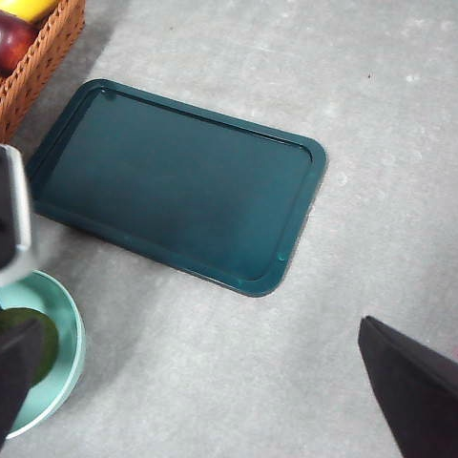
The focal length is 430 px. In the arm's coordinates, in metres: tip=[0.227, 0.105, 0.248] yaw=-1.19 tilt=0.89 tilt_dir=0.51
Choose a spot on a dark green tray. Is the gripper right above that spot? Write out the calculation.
Dark green tray: at (173, 180)
Going straight down, the gripper lands at: (245, 416)
Gap right in the picture ≈ -0.059 m
Gap up in the picture ≈ 0.206 m
Picture right, in the arm's axes = (cos(yaw), sin(yaw)) = (cos(-1.19), sin(-1.19)) = (0.372, -0.928)
Picture up, in the arm's axes = (-sin(yaw), cos(yaw)) = (0.928, 0.372)
Move = gap right · picture right + gap up · picture up = -0.059 · (0.372, -0.928) + 0.206 · (0.928, 0.372) = (0.169, 0.131) m
Target = tip + move = (0.227, 0.105) + (0.169, 0.131) = (0.396, 0.236) m
Distance to move = √(0.169² + 0.131²) = 0.214 m
Lined up (within 0.02 m)? 0.214 ≥ 0.02, so no
